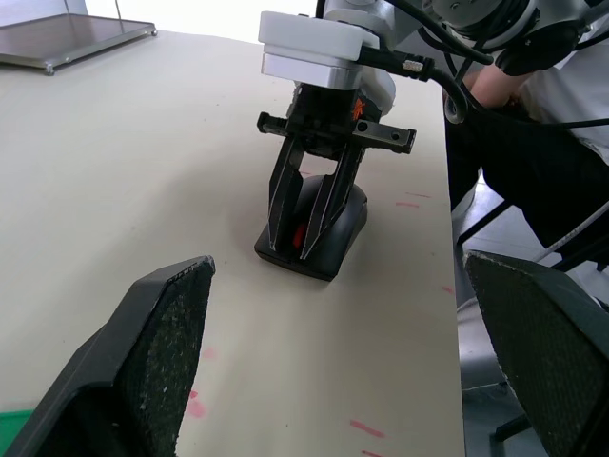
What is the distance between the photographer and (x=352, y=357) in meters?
0.204

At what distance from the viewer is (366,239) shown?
0.283m

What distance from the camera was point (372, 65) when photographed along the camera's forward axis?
169 mm

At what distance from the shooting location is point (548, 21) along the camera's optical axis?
29.1 centimetres

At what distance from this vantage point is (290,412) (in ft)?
0.588

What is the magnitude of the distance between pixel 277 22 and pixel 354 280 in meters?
0.158

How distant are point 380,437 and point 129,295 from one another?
0.483ft

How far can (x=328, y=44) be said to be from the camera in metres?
0.156

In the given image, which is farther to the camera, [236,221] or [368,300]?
[236,221]

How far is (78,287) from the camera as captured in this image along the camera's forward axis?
0.763ft

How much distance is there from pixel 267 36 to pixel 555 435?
165 mm

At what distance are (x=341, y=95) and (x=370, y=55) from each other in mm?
50

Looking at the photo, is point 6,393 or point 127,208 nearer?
point 6,393

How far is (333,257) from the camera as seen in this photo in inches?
9.51

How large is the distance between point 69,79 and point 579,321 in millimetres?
646

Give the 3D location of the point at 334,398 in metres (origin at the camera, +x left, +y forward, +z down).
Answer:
(-0.013, 0.186, 0.083)

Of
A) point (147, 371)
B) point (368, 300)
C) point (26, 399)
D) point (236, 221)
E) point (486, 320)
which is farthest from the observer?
point (236, 221)

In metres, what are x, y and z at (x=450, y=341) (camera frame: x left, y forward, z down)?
(-0.083, 0.216, 0.063)

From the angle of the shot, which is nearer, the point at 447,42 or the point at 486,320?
the point at 486,320

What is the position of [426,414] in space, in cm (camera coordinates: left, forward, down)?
(-5.8, 18.2, 8.9)

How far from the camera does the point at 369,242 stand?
0.281 m

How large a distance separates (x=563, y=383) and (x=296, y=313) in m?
0.169

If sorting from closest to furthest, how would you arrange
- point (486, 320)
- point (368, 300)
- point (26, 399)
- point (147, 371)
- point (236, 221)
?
point (147, 371) < point (486, 320) < point (26, 399) < point (368, 300) < point (236, 221)
